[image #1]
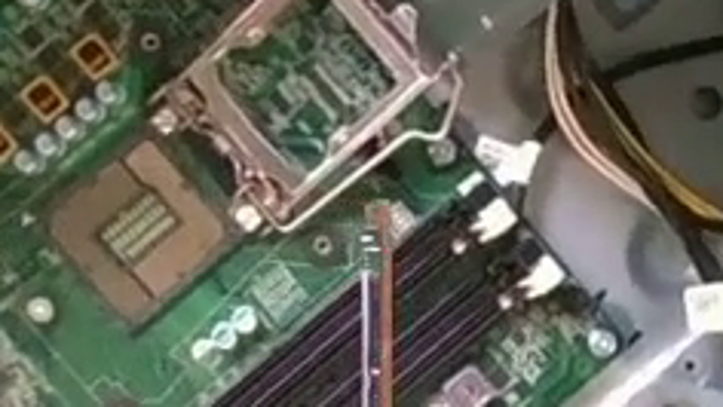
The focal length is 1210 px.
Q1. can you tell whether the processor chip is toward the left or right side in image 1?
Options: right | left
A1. left

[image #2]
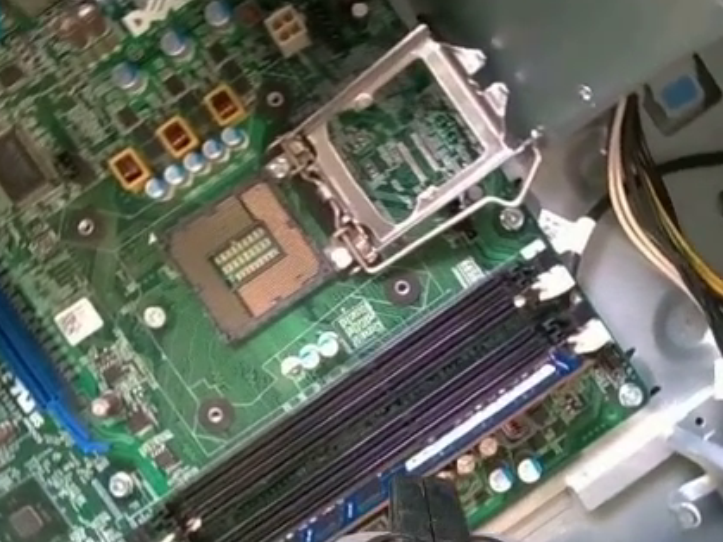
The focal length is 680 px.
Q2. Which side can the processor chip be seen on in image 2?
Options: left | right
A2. left

